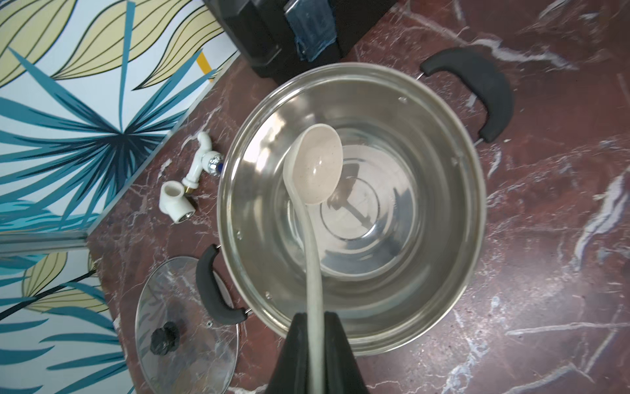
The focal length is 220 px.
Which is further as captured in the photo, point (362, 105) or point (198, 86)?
point (198, 86)

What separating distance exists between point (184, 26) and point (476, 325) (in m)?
0.587

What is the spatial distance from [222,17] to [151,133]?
1.180 ft

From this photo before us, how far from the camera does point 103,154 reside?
441 millimetres

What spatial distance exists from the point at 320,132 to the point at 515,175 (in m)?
0.238

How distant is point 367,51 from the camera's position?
33.6 cm

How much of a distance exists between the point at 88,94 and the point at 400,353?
0.594 m

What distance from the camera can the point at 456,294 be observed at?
171mm

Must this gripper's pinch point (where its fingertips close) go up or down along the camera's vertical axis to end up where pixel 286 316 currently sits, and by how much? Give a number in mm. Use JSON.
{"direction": "down", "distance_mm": 66}

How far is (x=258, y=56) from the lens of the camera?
0.257 m

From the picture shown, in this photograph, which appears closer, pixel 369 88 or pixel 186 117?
pixel 369 88

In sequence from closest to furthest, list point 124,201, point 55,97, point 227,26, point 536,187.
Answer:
1. point 227,26
2. point 536,187
3. point 55,97
4. point 124,201

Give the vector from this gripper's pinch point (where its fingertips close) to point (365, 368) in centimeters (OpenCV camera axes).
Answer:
(6.8, 16.7, 20.2)

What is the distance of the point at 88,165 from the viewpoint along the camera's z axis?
0.439 m

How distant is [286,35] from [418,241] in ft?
0.887

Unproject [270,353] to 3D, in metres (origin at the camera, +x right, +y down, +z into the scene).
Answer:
(-0.068, 0.229, 0.342)

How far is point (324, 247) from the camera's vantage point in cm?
32.7

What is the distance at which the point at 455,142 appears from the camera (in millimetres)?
189

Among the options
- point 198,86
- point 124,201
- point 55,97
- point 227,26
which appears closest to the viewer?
point 227,26

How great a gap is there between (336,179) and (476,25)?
268 mm

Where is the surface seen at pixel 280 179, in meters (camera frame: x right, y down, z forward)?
(-0.047, -0.021, 0.302)

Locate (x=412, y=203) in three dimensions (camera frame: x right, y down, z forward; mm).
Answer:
(130, 9, 293)

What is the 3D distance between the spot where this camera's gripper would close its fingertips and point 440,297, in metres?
0.138

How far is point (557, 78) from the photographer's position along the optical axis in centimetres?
25.8

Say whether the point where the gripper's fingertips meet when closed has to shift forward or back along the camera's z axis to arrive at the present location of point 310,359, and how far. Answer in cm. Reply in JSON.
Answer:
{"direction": "back", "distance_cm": 2.4}

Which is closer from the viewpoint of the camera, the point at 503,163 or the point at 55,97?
the point at 503,163

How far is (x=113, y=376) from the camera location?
46.0 cm
